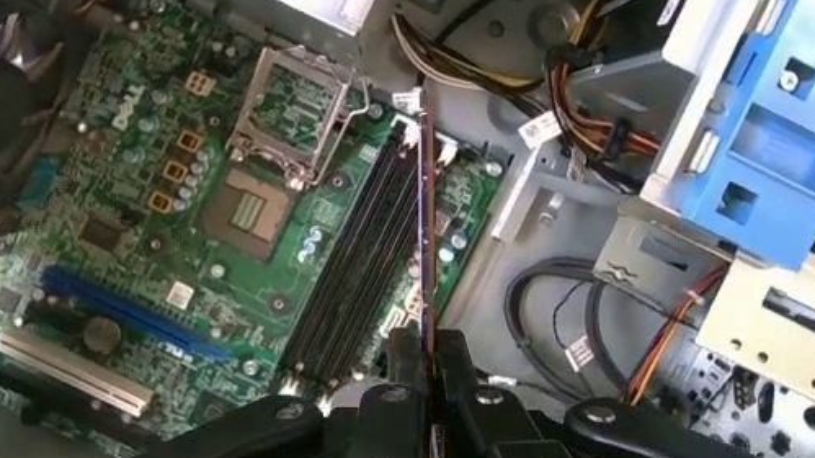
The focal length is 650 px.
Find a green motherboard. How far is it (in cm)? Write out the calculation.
Location: (198, 236)
Endpoints: (68, 433), (247, 103)
Apparent span = sqrt((247 - 68)**2 + (433 - 103)**2) = 375 px
Physical span ~ 21.0 cm
Distance from the camera = focal length * physical span / apparent span = 650 * 21.0 / 375 = 36.4 cm
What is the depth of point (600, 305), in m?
0.367
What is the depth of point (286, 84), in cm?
35.1
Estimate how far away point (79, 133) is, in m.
0.349
